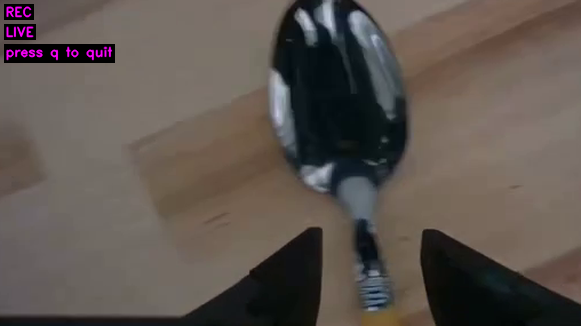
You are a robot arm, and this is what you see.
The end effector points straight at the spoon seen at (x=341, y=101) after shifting 11 millimetres to the left and 42 millimetres up.
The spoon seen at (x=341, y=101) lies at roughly 105 millimetres from the camera.
